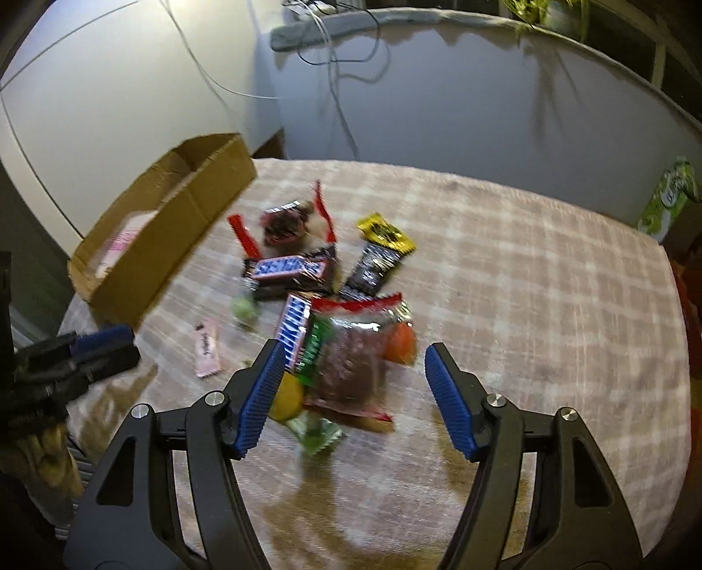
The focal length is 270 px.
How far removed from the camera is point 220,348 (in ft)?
0.607

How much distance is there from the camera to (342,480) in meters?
0.123

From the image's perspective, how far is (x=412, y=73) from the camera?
1.562 feet

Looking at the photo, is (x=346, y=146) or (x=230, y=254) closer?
(x=230, y=254)

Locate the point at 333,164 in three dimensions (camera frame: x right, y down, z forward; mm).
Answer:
(-23, -135, 306)

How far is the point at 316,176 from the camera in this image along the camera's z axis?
0.295 metres

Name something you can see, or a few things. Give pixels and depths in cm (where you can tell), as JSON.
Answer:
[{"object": "checked cloth", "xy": [527, 263], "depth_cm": 19.0}, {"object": "yellow-black packet", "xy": [386, 233], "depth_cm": 21.8}, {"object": "brown cake packet", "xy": [352, 372], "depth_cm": 13.8}, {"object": "box", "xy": [176, 229], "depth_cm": 22.8}, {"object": "red-ended brownie wrapper", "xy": [284, 224], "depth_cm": 21.1}, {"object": "green carton", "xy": [670, 196]}]

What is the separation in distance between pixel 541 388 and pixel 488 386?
4.0 centimetres

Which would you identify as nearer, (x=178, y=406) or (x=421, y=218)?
(x=178, y=406)

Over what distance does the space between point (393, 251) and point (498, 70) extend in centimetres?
54.0

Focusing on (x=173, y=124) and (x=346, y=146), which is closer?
(x=173, y=124)

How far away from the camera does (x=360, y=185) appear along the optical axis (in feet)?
0.897

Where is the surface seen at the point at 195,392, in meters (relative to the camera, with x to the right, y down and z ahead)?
(-0.117, 0.086, 0.164)

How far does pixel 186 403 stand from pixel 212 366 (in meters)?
0.038

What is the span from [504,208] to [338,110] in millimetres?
575

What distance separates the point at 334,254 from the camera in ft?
0.675

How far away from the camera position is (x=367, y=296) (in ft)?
0.630

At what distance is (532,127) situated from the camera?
45.4 cm
